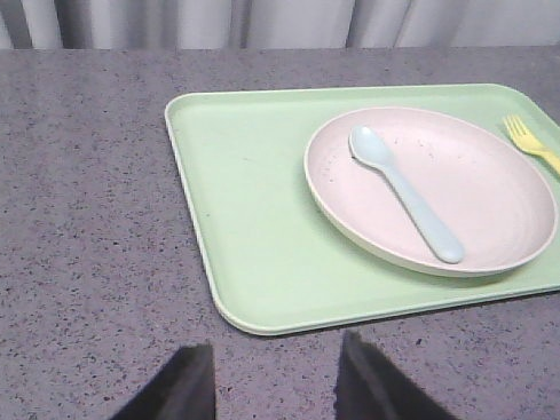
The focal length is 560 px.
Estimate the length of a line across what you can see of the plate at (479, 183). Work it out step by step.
Real size ≈ 19.4 cm
Edges: (306, 151), (554, 234)
Size in the image = √((554 − 306)² + (234 − 151)²) = 262 px
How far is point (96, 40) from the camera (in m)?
0.580
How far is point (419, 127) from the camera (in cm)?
51.1
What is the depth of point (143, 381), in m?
0.320
